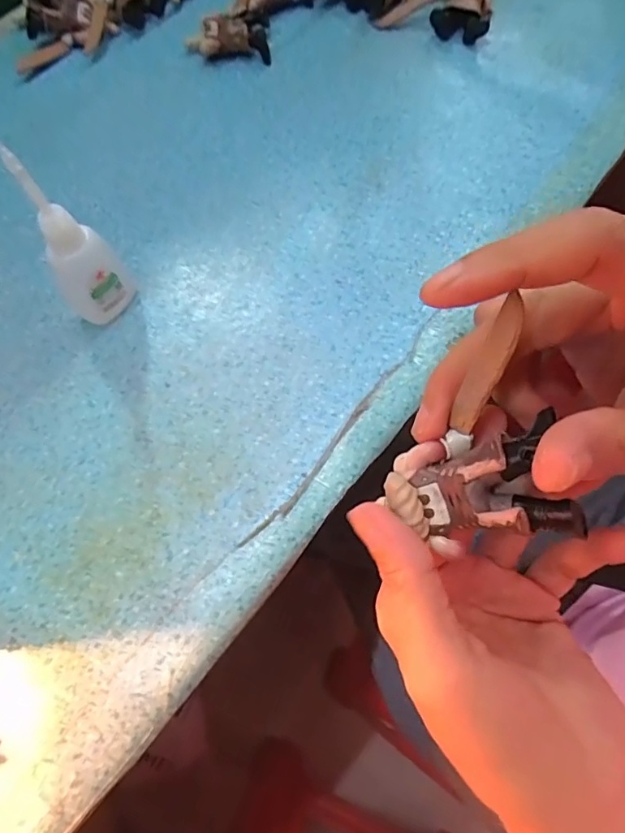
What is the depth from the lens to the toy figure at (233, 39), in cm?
35.3
